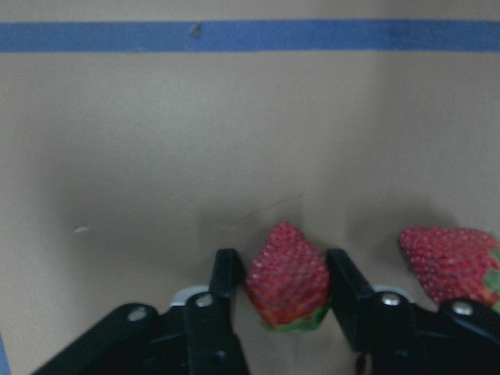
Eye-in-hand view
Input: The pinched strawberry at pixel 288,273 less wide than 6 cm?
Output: Yes
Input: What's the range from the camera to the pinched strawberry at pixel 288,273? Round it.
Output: 13 cm
